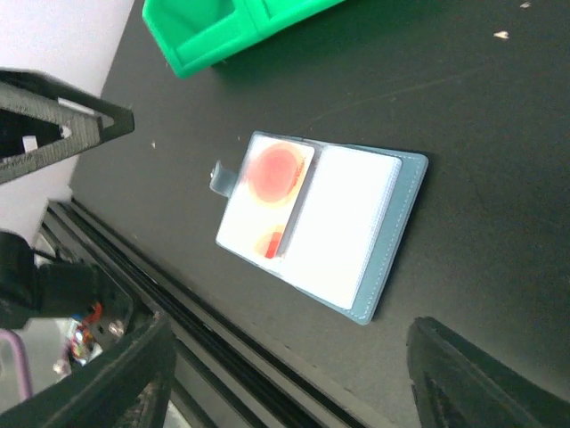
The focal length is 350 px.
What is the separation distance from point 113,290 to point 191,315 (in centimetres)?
12.7

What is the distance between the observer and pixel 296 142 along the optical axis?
26.1 cm

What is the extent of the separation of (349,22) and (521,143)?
0.162 m

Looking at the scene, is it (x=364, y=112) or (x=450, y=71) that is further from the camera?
(x=364, y=112)

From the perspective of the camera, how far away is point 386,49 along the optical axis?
24.1cm

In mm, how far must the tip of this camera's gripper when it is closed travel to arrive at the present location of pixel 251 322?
176

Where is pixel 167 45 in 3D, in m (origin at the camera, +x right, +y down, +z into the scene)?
(-0.112, -0.167, 0.342)

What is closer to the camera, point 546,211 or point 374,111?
point 546,211

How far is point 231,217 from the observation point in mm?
288

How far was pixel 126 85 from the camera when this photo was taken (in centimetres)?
52.8

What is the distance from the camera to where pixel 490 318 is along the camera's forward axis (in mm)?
167

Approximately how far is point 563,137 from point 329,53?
6.76 inches

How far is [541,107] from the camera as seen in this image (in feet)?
0.567

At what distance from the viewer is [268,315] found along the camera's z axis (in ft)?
0.834

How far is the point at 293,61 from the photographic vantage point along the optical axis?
0.299m

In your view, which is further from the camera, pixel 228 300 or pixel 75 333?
pixel 75 333

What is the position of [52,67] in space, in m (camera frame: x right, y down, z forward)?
(-0.389, -0.251, 0.585)

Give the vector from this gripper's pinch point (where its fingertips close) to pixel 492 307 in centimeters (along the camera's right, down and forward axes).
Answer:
(10.0, 1.1, 7.2)

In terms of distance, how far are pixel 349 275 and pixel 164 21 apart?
0.305 meters

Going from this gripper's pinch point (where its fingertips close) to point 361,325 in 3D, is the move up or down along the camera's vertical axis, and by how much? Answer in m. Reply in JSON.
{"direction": "down", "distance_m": 0.032}

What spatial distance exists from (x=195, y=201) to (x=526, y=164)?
0.882ft

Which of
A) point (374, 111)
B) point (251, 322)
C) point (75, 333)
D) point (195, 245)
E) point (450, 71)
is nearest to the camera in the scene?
point (450, 71)

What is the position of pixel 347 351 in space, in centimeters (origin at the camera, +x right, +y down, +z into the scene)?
(4.0, 8.2, 21.0)

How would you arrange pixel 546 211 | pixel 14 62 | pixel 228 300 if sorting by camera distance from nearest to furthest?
pixel 546 211 < pixel 228 300 < pixel 14 62

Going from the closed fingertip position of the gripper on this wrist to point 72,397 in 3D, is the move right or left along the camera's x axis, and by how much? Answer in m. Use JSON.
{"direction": "left", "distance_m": 0.039}

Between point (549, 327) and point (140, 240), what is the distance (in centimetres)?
37.2

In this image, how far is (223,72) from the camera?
0.365 metres
